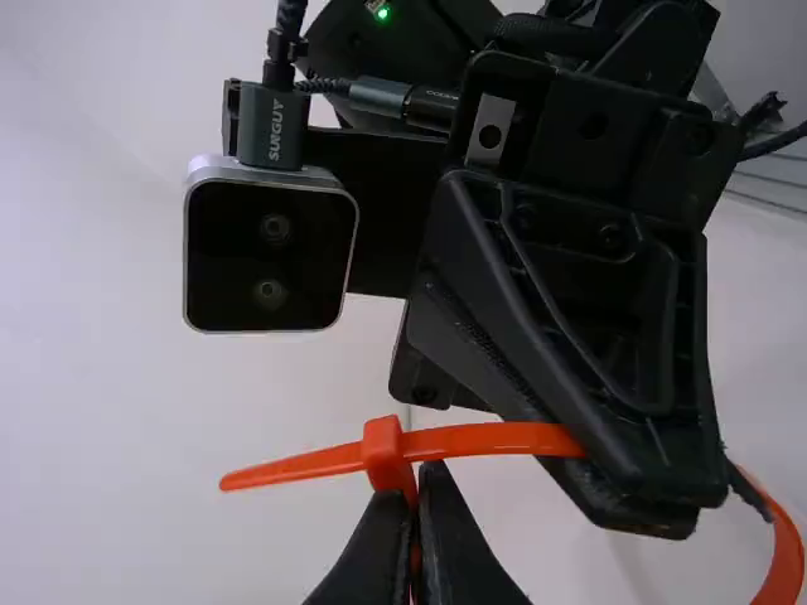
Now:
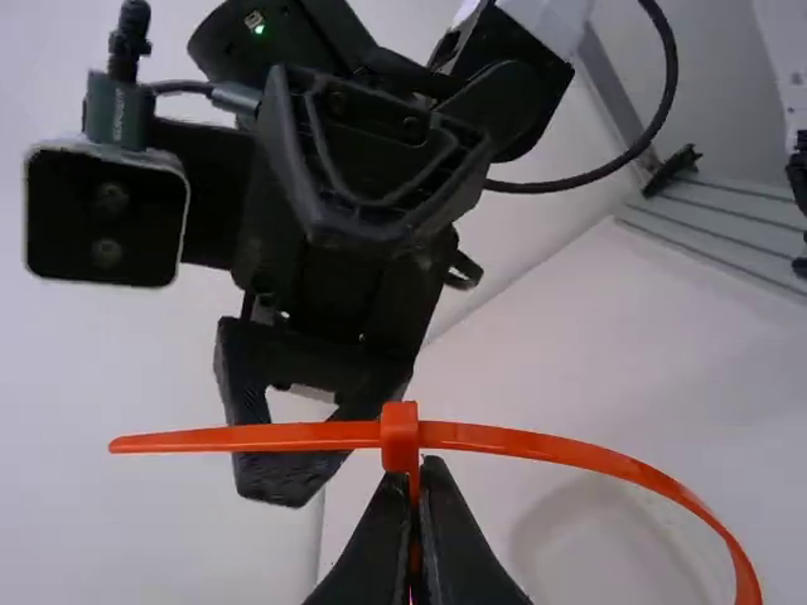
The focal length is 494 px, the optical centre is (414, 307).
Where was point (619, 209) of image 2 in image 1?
hidden
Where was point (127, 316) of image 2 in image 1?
hidden
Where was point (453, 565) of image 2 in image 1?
on the gripper
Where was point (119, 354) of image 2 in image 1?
[216, 353]
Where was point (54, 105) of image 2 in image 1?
[138, 127]
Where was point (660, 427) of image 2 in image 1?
[757, 395]
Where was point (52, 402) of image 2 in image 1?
[168, 400]
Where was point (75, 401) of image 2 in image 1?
[186, 398]
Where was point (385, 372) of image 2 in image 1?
moved
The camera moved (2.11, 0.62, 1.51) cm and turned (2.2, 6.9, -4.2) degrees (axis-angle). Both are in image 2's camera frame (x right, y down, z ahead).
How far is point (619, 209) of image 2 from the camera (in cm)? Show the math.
Same point in image 1: hidden, so can't triangulate
Estimated depth ≈ 87.7 cm
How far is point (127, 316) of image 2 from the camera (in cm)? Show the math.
Same point in image 1: hidden, so can't triangulate
Estimated depth ≈ 71.8 cm
